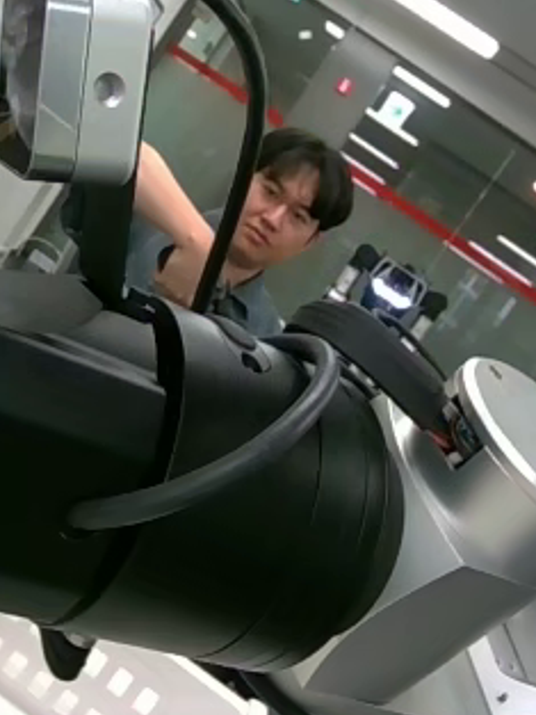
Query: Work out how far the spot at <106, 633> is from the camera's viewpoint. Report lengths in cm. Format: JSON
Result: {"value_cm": 20.3}
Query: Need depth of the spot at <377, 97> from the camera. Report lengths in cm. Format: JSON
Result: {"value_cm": 584.1}
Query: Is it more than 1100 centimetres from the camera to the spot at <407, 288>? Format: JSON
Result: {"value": false}
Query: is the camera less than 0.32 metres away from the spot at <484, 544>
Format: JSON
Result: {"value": true}
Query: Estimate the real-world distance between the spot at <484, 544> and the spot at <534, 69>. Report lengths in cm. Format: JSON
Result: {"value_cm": 521.0}
